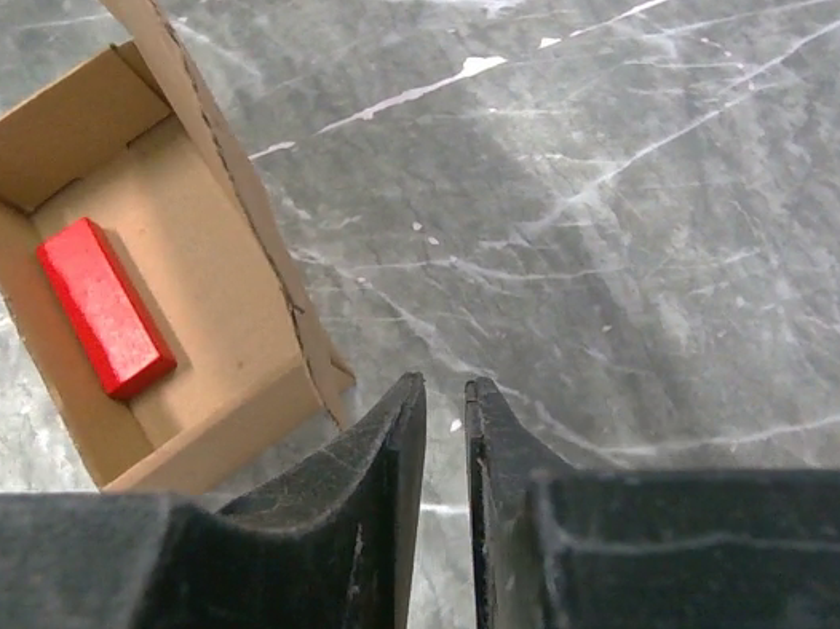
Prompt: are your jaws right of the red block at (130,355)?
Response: yep

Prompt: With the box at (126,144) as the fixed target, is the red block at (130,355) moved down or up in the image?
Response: up

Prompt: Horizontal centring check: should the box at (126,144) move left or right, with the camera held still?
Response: right

